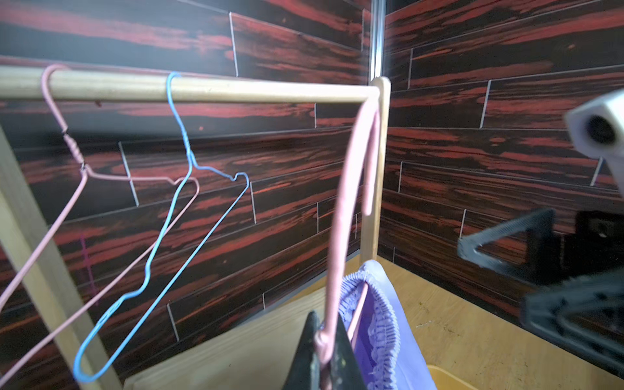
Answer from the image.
[request] How far back from the lens is the surface at (x=546, y=322)? Roughly is fine. Use a full sentence.
[reply] The camera sees the surface at (x=546, y=322) at a depth of 4 inches.
[request] Is the distance from the camera to the surface at (x=511, y=368) greater than the distance to the surface at (x=422, y=162)?
[reply] No.
[request] Could you tell me how far apart the surface at (x=422, y=162) and the surface at (x=546, y=322) really are? Roughly is fine. Use a full sentence.
[reply] In the real scene, the surface at (x=422, y=162) and the surface at (x=546, y=322) are separated by 27 inches, point to point.
[request] how far away is the surface at (x=482, y=202) from the camera in this shot
Roughly is fine. Use a full sentence.
[reply] From where the picture was taken, the surface at (x=482, y=202) is about 25 inches away.
[request] Please determine how far apart the surface at (x=482, y=202) and the surface at (x=511, y=368) are. Roughly is fine. Use a full sentence.
[reply] The real-world distance between the surface at (x=482, y=202) and the surface at (x=511, y=368) is approximately 15 inches.
[request] Could you check which is nearer to the camera, the surface at (x=255, y=228) or the surface at (x=241, y=138)? Use a full sentence.
[reply] Looking at the surface at (x=255, y=228) and the surface at (x=241, y=138), the camera sits closer to the surface at (x=241, y=138).
[request] So how far is the surface at (x=241, y=138) from the surface at (x=255, y=228)? Roughly is fine. Use a full sentence.
[reply] Taking depth into account, the surface at (x=241, y=138) and the surface at (x=255, y=228) are 9 inches apart.
